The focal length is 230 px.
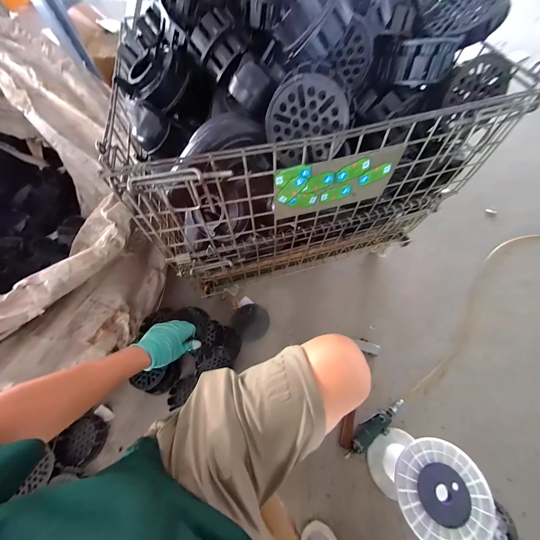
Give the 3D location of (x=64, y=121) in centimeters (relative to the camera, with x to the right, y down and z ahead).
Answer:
(-58.1, -42.0, 65.1)

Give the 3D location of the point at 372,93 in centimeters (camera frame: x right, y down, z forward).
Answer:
(20.4, -35.1, 45.8)

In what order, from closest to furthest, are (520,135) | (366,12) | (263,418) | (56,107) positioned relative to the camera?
(263,418) < (366,12) < (56,107) < (520,135)

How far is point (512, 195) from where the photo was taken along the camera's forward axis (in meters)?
1.390

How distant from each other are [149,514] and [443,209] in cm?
123.8

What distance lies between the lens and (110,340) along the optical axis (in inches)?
26.04

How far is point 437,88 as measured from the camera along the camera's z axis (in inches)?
18.38

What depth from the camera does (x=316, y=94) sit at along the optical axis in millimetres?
365

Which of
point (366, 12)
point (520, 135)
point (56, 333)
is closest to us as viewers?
point (366, 12)

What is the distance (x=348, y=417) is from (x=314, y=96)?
0.835 metres

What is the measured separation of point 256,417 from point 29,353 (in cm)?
54.4

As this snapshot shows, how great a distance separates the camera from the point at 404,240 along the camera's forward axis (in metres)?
0.862

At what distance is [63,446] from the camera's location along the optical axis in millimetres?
688

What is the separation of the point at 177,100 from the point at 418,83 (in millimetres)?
455

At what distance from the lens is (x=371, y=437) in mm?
687

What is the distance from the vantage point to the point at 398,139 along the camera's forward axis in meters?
0.468

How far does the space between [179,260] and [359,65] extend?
538 millimetres

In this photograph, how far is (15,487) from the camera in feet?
0.692

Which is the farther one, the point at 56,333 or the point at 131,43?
the point at 56,333

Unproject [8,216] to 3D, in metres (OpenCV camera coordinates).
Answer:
(-1.016, -0.209, 0.893)

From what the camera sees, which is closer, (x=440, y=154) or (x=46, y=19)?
(x=440, y=154)

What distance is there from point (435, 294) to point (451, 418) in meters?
0.431

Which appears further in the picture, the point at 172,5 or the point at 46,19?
the point at 46,19
